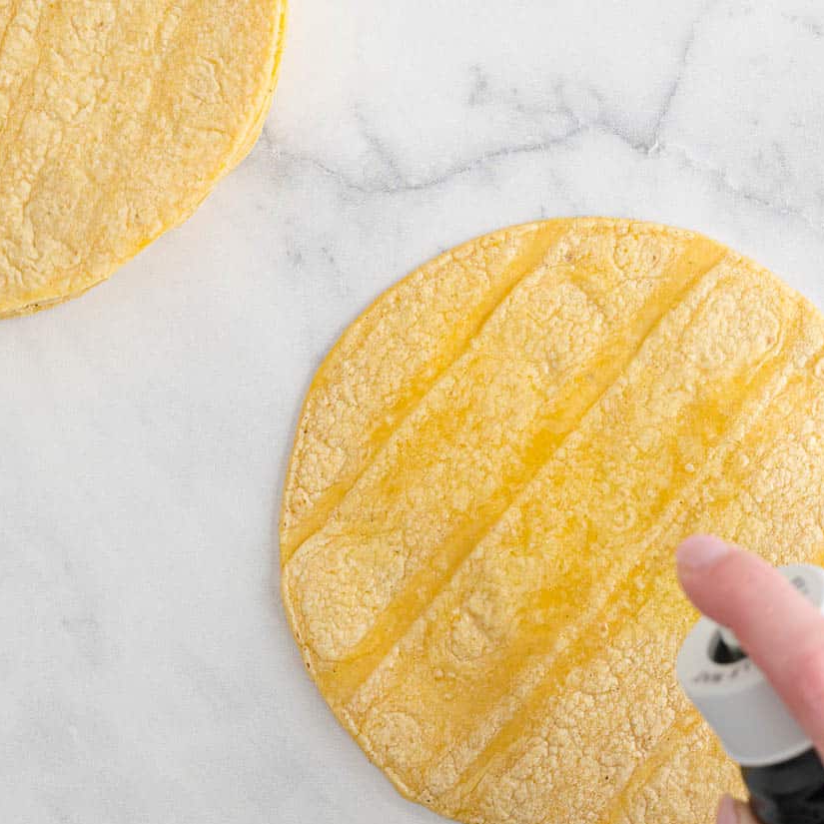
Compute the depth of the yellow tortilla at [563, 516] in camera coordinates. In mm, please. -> 391
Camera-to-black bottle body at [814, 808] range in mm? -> 284
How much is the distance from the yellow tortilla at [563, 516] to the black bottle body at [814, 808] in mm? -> 128
